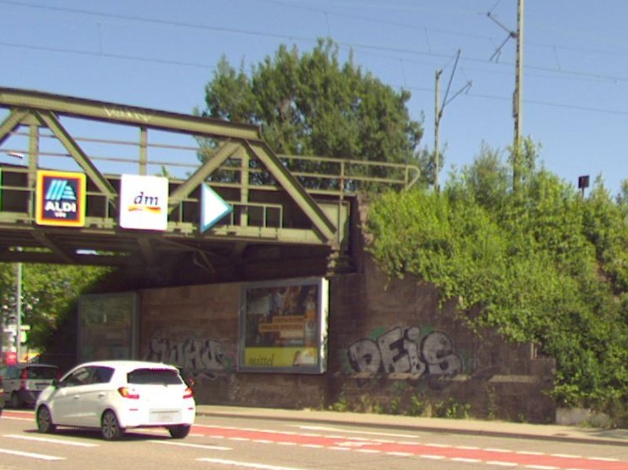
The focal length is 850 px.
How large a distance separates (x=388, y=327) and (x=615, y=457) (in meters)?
10.9

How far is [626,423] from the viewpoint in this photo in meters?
18.2

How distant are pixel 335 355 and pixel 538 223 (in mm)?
7269

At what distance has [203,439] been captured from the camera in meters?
17.4

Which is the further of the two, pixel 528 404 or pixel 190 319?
pixel 190 319

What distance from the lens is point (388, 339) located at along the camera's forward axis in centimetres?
2388

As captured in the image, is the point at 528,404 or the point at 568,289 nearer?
the point at 528,404

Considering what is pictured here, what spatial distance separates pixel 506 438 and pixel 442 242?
7096 millimetres

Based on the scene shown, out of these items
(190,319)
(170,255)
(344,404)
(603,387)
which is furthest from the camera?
(170,255)

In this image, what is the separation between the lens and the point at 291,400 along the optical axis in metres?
26.5

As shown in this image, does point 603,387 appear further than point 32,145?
No

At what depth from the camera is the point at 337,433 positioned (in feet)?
63.9

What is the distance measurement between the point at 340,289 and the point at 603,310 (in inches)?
312

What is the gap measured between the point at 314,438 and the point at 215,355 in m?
11.8

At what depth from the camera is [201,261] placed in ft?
107

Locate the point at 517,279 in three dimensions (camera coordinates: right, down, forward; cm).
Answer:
(562, 116, 2293)

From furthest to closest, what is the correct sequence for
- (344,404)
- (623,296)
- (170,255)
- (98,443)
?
(170,255) > (344,404) > (623,296) > (98,443)

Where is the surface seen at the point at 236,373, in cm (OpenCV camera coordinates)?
(-249, 447, 2847)

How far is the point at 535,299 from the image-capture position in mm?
21753

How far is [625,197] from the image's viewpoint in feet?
88.2

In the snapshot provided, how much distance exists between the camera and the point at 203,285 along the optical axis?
1312 inches

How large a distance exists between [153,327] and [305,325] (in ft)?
27.7

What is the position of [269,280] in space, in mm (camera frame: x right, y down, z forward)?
(-1479, 1561, 30503)
